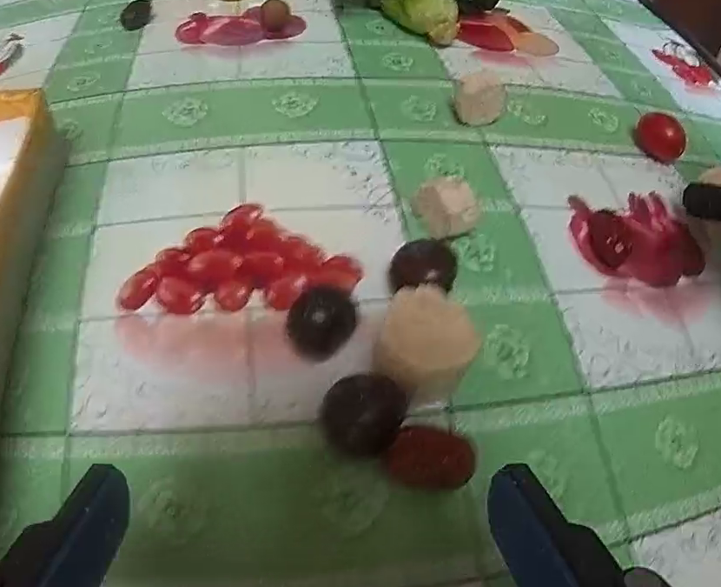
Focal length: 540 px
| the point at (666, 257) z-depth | 24.2 cm |
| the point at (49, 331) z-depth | 18.1 cm |
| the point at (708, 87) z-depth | 36.9 cm |
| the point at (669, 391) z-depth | 19.7 cm |
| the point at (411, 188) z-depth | 24.3 cm |
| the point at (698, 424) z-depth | 19.0 cm |
